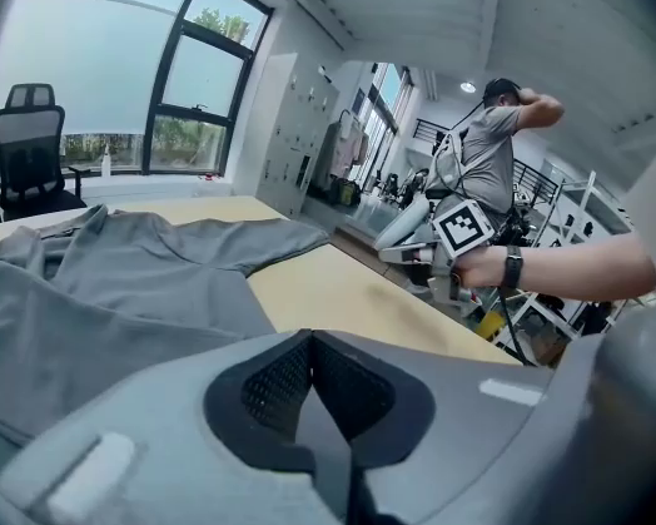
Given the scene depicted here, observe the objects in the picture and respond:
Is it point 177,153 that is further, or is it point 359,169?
point 359,169

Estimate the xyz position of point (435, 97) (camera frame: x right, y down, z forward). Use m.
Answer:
(4.290, -6.067, 5.138)

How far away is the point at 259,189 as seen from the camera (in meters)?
1.731

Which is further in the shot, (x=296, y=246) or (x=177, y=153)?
(x=177, y=153)

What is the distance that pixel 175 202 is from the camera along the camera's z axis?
1.271ft

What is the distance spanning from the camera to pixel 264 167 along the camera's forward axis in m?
1.611

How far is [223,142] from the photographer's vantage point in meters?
1.730

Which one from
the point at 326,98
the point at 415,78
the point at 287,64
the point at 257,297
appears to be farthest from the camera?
the point at 415,78

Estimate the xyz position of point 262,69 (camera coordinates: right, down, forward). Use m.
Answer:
(-0.621, -1.931, 1.249)

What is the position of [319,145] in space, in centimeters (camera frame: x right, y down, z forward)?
(-7.8, -144.3, 207.5)

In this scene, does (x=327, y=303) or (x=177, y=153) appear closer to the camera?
(x=327, y=303)

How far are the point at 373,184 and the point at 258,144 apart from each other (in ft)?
17.964

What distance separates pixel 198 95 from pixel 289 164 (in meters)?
1.233

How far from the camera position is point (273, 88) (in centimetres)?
127.1

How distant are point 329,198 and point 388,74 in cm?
397.4

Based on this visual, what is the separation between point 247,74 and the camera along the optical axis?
4.415 feet

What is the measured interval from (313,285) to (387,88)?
19.168 feet

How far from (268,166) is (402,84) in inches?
233.26

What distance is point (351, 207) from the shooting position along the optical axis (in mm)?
3339

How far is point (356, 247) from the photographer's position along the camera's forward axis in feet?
7.585

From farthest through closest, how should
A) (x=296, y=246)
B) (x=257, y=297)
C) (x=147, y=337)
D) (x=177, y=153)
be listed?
(x=177, y=153), (x=296, y=246), (x=257, y=297), (x=147, y=337)

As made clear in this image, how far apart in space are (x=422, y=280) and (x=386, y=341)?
13.0cm

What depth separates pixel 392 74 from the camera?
3.459 metres
